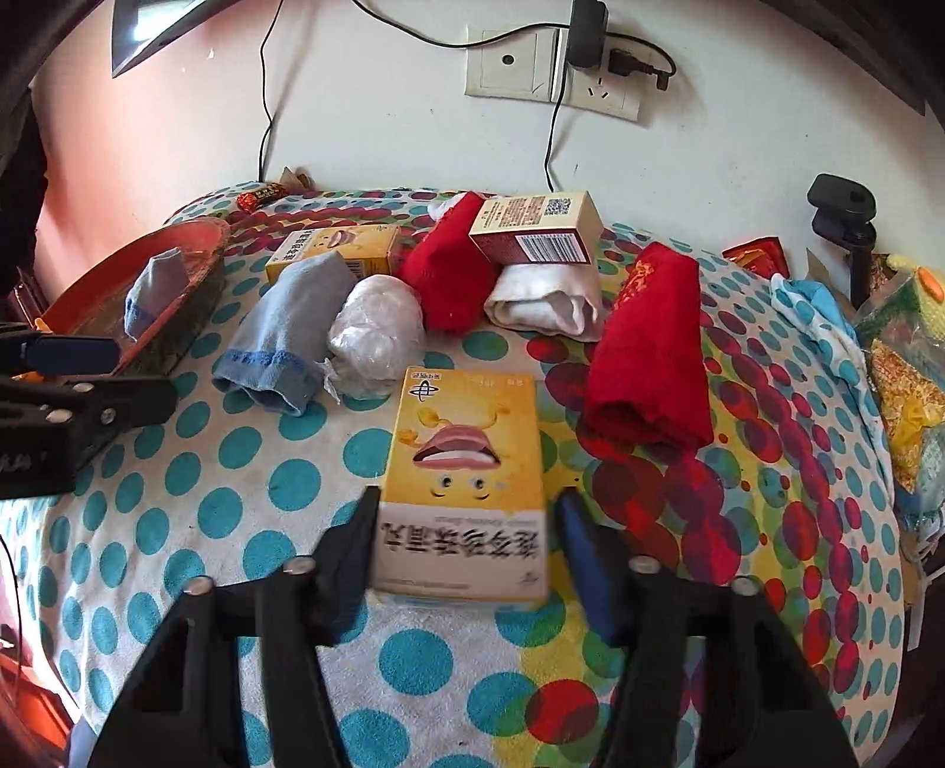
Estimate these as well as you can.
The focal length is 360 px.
Can you estimate how wide the yellow box at (460, 513) actually is in cm? Tell me briefly.

The yellow box at (460, 513) has a width of 4.9 cm.

Is it the red cloth at (648, 382) or the yellow box at (460, 513) that's farther from the camera? Use a full sentence.

Out of the red cloth at (648, 382) and the yellow box at (460, 513), the one further from the camera is the red cloth.

